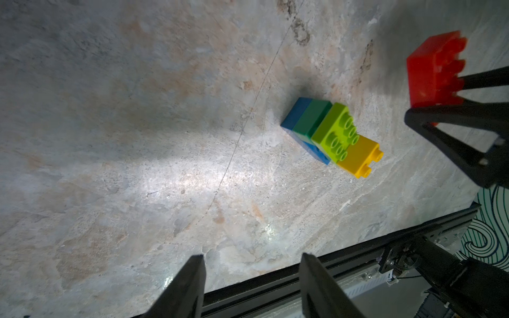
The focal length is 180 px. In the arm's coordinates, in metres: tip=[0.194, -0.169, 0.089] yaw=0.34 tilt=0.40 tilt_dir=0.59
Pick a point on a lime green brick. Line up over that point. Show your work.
Lime green brick: at (334, 135)
Going straight down, the gripper lands at: (217, 187)
Offset right in the image ≈ 0.094 m
Offset up in the image ≈ 0.046 m
Image right, in the arm's axes = (cos(yaw), sin(yaw)) = (cos(0.34), sin(0.34)) = (0.943, 0.333)
Image up, in the arm's axes = (-sin(yaw), cos(yaw)) = (-0.333, 0.943)
Move = offset right × image right + offset up × image up = 0.094 × (0.943, 0.333) + 0.046 × (-0.333, 0.943) = (0.073, 0.075) m
Goal = tip + move = (0.194, -0.169) + (0.073, 0.075) = (0.267, -0.094) m
Distance to move = √(0.073² + 0.075²) = 0.105 m
Lined up already (within 0.02 m)? 0.105 ≥ 0.02, so no
